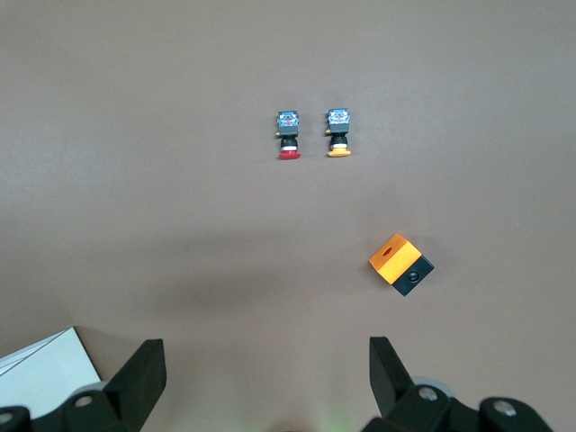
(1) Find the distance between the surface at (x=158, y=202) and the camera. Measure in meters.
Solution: About 0.643 m from the camera.
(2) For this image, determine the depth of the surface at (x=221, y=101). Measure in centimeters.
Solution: It's about 61.6 cm away.
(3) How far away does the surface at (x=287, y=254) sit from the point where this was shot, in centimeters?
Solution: Somewhere near 65.2 cm.
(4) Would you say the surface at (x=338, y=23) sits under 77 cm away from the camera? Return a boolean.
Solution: true
